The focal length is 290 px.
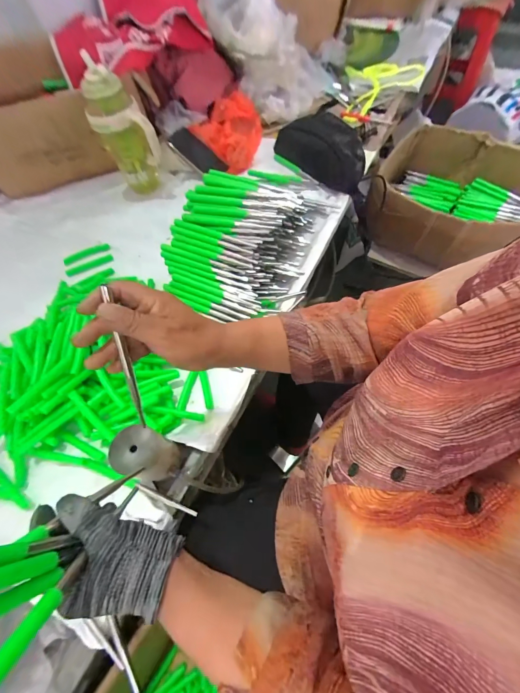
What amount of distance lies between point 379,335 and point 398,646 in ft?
0.79

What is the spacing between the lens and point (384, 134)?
80.2 centimetres

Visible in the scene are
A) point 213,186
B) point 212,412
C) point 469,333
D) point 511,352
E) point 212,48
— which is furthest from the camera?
point 212,48

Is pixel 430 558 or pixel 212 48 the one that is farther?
pixel 212 48

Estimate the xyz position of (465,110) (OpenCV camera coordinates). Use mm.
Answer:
(1002, -1150, 1406)

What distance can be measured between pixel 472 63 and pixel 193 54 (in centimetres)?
182.0

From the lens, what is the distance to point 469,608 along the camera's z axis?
127mm

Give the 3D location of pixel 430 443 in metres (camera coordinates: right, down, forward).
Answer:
(0.128, 0.073, 0.217)

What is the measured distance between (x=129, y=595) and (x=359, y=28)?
1718 mm

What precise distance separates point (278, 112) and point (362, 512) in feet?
3.32

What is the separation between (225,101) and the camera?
30.69 inches

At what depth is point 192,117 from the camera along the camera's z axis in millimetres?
768

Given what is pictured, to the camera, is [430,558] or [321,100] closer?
[430,558]

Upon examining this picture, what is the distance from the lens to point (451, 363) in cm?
22.7

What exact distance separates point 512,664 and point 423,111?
1584mm

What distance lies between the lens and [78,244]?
0.71 m

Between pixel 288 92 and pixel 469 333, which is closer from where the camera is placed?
pixel 469 333

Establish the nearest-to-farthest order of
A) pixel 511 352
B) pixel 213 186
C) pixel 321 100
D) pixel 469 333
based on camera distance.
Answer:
1. pixel 511 352
2. pixel 469 333
3. pixel 213 186
4. pixel 321 100

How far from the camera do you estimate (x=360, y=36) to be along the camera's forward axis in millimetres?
1117

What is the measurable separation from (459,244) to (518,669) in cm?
82.9

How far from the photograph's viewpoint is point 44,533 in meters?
0.24

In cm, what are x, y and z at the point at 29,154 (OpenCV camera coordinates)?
(-54.6, -45.5, 68.3)

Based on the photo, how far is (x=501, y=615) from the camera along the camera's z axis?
0.387 ft
